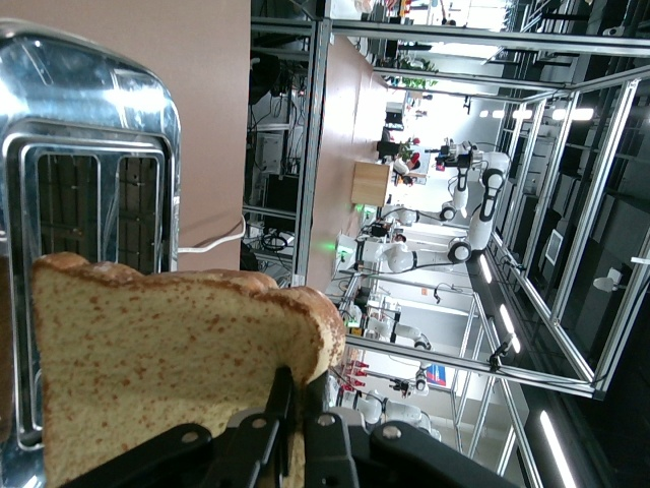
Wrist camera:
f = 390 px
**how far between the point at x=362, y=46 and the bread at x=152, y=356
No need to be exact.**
~190 cm.

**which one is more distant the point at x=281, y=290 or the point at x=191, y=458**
The point at x=281, y=290.

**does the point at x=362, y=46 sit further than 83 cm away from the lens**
Yes.

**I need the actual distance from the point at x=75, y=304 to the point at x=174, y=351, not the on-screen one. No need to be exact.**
~5 cm.

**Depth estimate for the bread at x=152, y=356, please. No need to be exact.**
~16 cm.

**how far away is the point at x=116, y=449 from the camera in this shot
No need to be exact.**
~17 cm.

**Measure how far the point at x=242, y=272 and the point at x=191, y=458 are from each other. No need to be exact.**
~7 cm.

